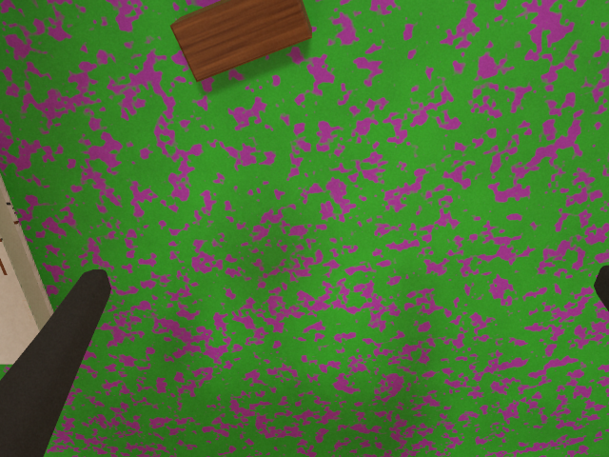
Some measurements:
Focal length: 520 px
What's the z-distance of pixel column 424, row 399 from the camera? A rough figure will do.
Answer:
12 inches
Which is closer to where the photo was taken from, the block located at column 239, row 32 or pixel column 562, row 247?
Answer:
The block located at column 239, row 32
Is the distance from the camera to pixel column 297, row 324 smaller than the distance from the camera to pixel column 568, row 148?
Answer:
Nope
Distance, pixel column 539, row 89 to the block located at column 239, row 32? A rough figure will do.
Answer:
5 inches
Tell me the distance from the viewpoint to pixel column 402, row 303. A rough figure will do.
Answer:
11 inches
